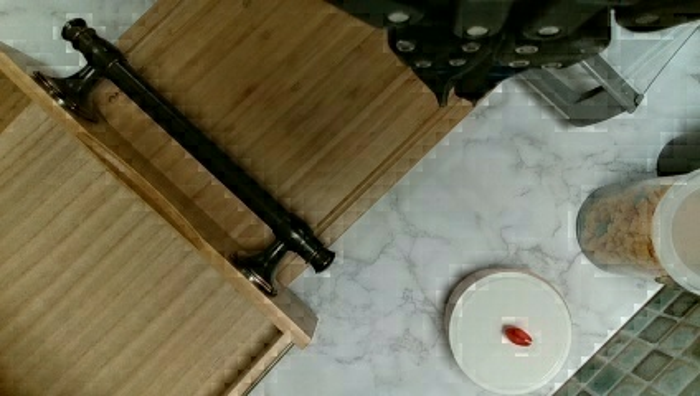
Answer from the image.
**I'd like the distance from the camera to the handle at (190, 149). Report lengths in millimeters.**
444

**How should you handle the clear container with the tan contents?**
Grip it gently around its sides and keep it steady so nothing spills or gets crushed.

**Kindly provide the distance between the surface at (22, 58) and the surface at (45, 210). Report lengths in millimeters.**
141

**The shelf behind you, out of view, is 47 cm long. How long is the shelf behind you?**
47 cm

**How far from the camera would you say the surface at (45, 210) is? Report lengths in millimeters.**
490

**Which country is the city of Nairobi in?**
Kenya

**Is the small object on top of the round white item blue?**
No, it's red.

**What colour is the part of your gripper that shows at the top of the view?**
Mostly black

